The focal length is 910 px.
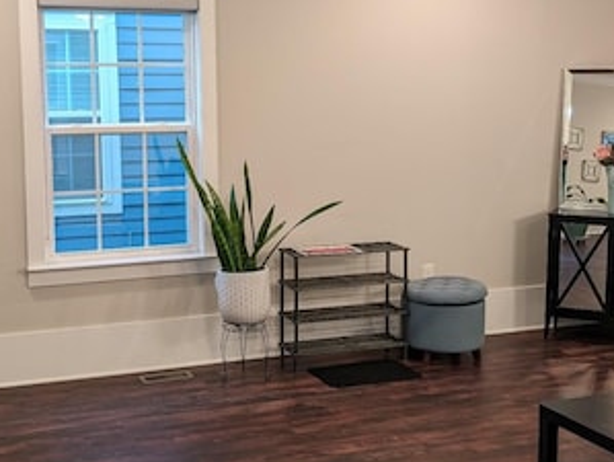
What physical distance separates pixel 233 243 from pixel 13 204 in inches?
45.0

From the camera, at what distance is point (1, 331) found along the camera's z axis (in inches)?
182

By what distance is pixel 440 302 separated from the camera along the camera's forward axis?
5079 mm

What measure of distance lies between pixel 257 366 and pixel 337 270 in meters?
0.73

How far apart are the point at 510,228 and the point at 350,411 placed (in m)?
1.95

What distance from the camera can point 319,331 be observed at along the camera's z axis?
17.4ft

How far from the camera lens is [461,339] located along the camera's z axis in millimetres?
5121

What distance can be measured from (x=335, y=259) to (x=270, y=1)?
152 centimetres

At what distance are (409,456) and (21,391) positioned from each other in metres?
2.02

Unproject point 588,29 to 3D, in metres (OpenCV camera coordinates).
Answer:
(1.77, -1.28, 5.77)

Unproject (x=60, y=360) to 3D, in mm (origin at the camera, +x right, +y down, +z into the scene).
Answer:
(-1300, 681, 4744)

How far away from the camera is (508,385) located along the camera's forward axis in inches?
188

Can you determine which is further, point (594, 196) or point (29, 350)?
point (594, 196)

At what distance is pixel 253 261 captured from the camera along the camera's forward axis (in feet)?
15.8

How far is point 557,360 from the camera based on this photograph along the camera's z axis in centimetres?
522

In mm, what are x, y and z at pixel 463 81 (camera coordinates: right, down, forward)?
(941, -909, 5496)

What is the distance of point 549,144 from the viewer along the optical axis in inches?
228

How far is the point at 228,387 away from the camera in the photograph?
15.4 feet

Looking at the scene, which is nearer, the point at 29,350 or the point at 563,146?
the point at 29,350

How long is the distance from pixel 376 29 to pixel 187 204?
1.49m

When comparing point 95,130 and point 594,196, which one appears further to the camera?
point 594,196
